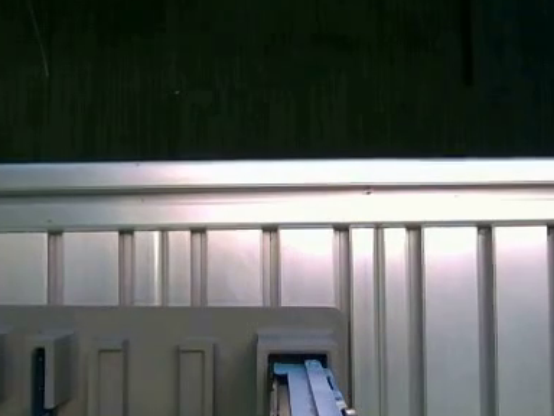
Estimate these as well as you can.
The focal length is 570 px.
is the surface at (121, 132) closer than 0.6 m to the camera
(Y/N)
N

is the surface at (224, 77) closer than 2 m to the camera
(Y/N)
Y

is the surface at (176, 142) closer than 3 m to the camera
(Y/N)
Y

